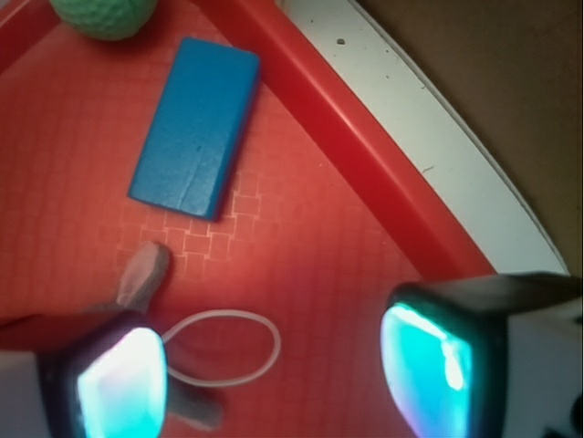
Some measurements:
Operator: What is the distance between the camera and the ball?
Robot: The ball lies at roughly 91 mm from the camera.
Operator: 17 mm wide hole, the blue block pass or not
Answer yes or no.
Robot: no
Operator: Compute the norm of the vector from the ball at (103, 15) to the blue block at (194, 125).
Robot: A string stretched from the ball to the blue block would measure 46 mm.
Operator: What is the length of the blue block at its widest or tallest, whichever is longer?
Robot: Tip to tip, the blue block measures about 61 mm.
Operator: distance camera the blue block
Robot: The blue block lies at roughly 101 mm from the camera.
